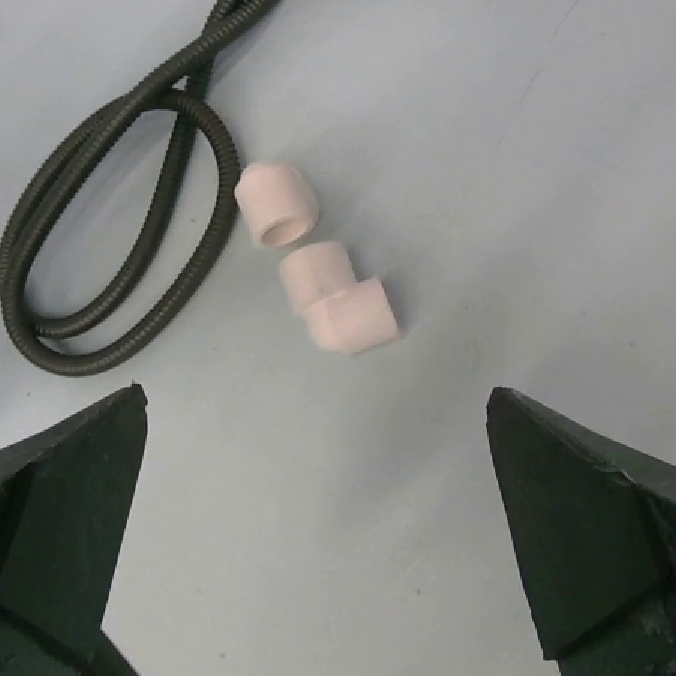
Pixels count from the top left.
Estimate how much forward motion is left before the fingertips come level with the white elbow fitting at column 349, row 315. ~11.2 cm.
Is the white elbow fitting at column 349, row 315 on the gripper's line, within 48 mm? No.
